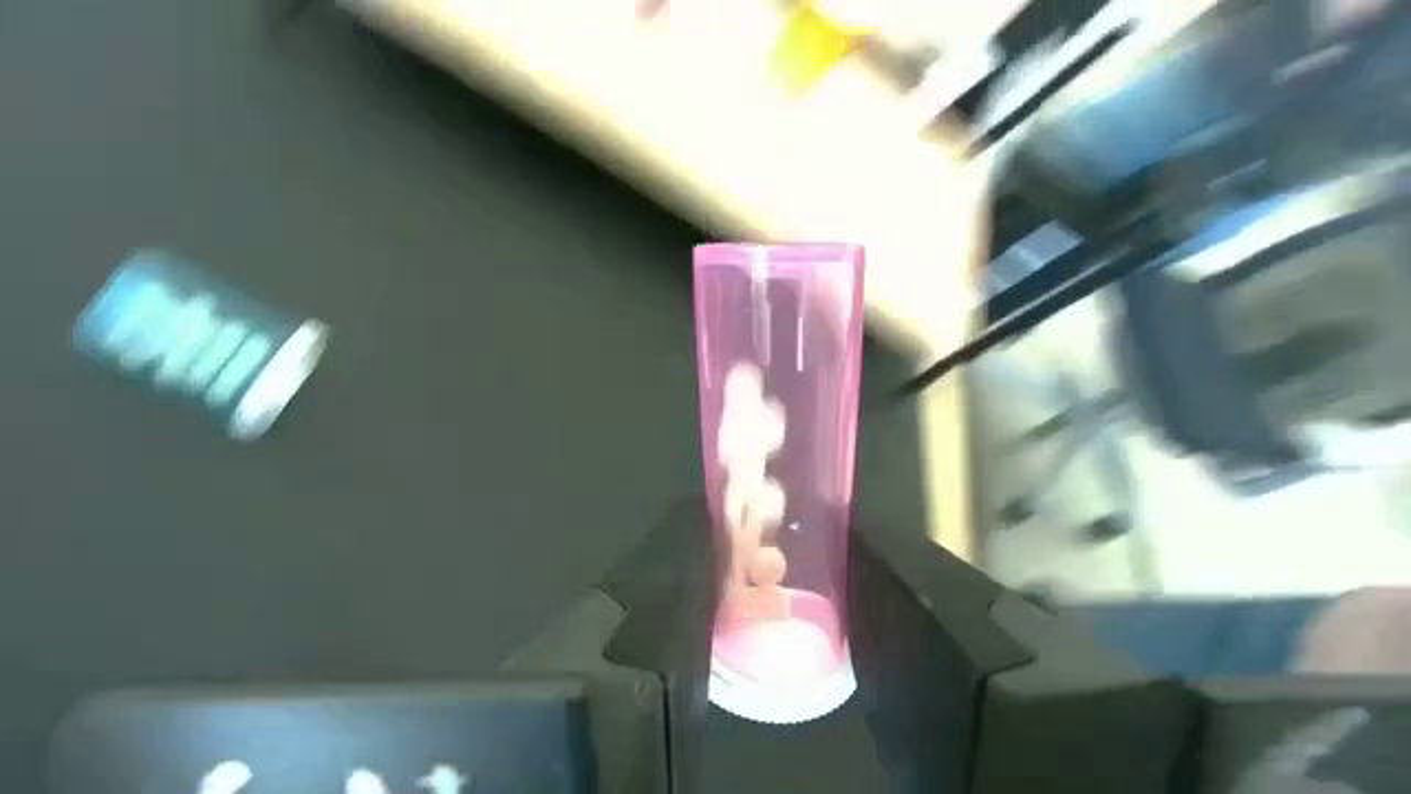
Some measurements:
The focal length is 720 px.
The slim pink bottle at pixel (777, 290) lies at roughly 8.5 cm from the camera.
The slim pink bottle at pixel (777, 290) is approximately 1.9 cm in width.
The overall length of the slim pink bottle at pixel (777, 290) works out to 6.3 cm.
